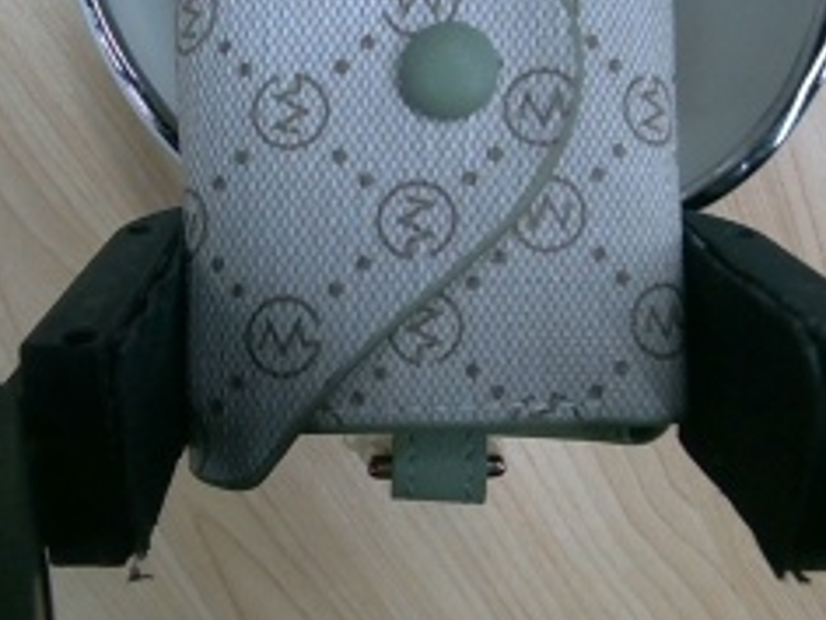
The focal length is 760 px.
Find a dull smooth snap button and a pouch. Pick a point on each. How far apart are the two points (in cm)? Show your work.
Dull smooth snap button: at (449, 68), depth ≈ 8.0 cm
Pouch: at (425, 124), depth ≈ 8.1 cm
Offset in the image plane ≈ 0.6 cm
Depth offset = 8.1 - 8.0 = 0.1 cm
Total distance = √(offset in the image plane² + depth offset²) = √(0.6² + 0.1²) = 0.6 cm
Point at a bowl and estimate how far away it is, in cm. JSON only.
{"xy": [768, 15], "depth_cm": 12.4}
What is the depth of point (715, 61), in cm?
13.1
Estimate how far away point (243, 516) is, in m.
0.21
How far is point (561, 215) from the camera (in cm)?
8.1
